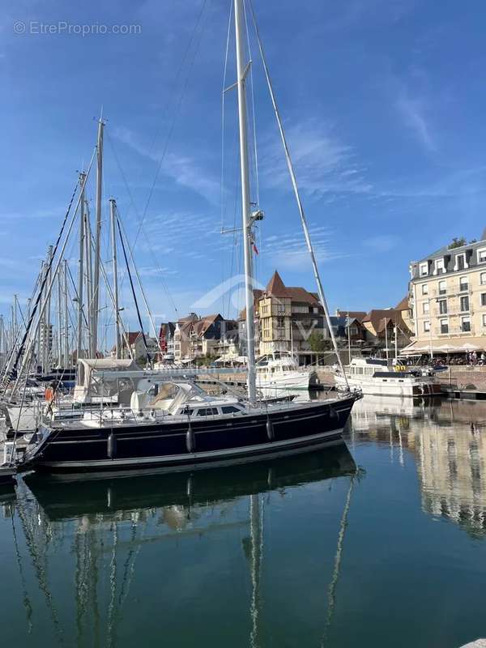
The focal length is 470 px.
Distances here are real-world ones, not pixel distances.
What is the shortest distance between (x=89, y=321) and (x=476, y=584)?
26095 mm

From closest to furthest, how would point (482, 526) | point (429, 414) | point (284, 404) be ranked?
point (482, 526) → point (284, 404) → point (429, 414)

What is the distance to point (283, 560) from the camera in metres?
10.7

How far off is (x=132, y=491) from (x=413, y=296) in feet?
187

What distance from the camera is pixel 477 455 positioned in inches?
797

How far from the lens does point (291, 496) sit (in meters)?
15.7

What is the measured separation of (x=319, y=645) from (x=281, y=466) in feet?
39.9

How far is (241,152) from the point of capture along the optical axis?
20844 millimetres

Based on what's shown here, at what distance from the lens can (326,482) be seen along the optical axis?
17.4 meters

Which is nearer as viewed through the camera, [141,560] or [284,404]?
[141,560]

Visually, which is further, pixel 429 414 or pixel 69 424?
pixel 429 414

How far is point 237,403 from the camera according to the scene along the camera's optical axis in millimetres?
20328

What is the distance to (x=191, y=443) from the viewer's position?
18.7 m

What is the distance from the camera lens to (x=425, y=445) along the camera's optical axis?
23.1m

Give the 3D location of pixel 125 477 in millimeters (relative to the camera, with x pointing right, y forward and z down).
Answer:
(-4532, 18109, 5903)

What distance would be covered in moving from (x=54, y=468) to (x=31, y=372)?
103ft

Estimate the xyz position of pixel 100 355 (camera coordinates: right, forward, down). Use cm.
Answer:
(-1994, 6569, 446)

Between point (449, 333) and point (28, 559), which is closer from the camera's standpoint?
point (28, 559)

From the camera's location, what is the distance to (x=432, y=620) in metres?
8.12

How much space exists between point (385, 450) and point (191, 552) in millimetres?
13738

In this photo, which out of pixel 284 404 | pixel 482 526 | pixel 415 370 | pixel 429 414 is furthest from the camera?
pixel 415 370

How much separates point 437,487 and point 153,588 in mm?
10500

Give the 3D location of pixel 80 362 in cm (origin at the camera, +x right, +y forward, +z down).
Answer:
(-884, 2564, 209)
